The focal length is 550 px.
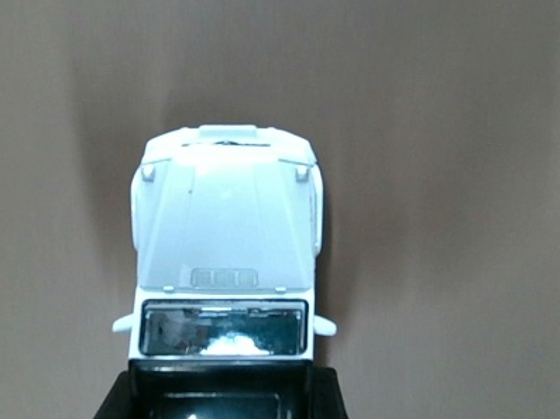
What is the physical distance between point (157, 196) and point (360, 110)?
0.063 m

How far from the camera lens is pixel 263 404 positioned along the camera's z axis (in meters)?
0.135

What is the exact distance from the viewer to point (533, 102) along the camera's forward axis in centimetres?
15.7

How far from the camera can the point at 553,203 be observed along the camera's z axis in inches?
6.46

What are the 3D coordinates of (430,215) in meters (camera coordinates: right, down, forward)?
(0.045, 0.002, 0.166)

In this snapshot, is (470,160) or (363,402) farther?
(363,402)

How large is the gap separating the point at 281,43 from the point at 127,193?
0.064 metres

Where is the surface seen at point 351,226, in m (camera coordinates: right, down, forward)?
(0.022, 0.005, 0.168)

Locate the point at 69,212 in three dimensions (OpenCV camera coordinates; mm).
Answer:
(-65, 1, 166)

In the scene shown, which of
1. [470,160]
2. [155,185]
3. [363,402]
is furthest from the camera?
[363,402]

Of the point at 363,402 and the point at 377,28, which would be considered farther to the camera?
the point at 363,402

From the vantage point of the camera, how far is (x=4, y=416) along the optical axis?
18.2cm

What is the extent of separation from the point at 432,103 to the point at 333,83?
1.14 inches

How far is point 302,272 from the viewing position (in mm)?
144

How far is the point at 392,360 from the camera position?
0.581 ft

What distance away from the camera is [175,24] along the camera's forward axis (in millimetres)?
153

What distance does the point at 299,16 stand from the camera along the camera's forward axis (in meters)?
0.152

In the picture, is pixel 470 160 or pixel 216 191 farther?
pixel 470 160

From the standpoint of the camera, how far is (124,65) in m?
0.155

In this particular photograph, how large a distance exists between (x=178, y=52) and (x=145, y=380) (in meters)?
0.089

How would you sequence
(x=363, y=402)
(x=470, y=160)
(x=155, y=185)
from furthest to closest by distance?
1. (x=363, y=402)
2. (x=470, y=160)
3. (x=155, y=185)

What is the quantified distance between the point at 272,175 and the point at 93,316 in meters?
0.079
